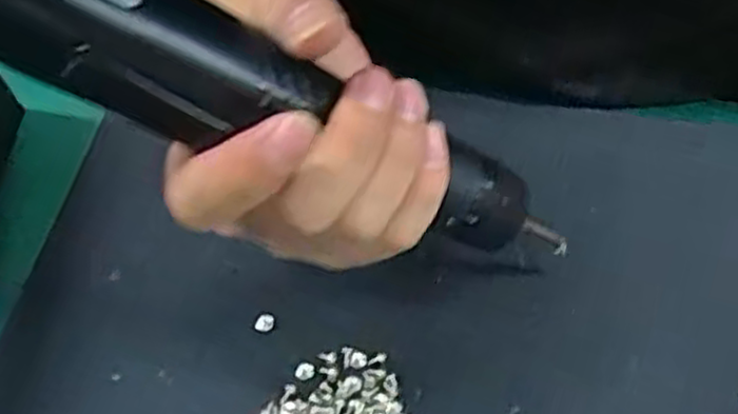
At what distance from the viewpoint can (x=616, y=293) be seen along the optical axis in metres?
0.348

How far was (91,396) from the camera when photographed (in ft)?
1.116

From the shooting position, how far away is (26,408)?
0.340 metres

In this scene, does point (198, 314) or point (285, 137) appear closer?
point (285, 137)

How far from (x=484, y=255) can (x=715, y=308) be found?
0.353ft

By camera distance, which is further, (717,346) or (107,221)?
(107,221)

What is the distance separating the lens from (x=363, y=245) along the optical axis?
0.247 m

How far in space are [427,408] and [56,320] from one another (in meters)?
0.175

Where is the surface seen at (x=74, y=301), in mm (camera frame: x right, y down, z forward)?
(-136, 44, 363)

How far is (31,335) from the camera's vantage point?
358 millimetres

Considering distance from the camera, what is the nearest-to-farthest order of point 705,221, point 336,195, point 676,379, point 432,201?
1. point 336,195
2. point 432,201
3. point 676,379
4. point 705,221

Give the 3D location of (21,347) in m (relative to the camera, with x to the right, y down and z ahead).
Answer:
(-0.156, 0.063, 0.355)

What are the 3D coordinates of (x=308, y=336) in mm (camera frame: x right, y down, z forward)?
(-27, 58, 345)

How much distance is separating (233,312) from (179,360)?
3.1 centimetres

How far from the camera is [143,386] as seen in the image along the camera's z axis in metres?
0.342

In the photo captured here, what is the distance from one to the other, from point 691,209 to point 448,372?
14.9 cm

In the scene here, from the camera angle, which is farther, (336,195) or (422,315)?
(422,315)

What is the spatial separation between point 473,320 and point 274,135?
0.176 m

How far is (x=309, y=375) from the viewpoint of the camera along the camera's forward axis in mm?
336

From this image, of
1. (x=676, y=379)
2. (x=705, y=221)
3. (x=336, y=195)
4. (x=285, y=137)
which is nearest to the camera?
(x=285, y=137)

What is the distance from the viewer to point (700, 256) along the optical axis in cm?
35.6

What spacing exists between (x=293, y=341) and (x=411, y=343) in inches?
2.07

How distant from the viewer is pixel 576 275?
35.2 cm
